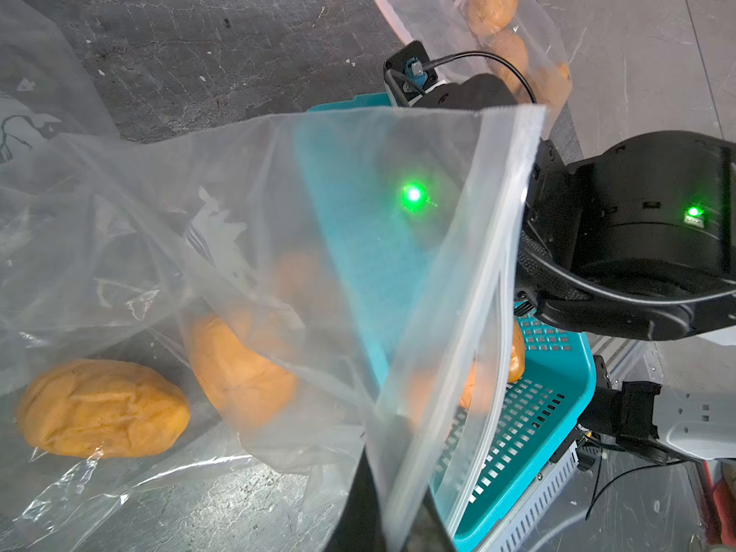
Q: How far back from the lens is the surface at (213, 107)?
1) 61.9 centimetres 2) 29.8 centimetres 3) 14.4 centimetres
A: 2
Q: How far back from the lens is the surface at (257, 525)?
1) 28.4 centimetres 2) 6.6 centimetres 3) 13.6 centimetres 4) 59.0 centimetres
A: 1
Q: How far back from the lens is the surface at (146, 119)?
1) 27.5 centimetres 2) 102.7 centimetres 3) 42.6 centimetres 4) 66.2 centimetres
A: 1
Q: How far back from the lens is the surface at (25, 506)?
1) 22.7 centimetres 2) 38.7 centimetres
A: 1
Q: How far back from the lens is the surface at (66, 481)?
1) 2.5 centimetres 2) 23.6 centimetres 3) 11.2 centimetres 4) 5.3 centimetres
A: 2
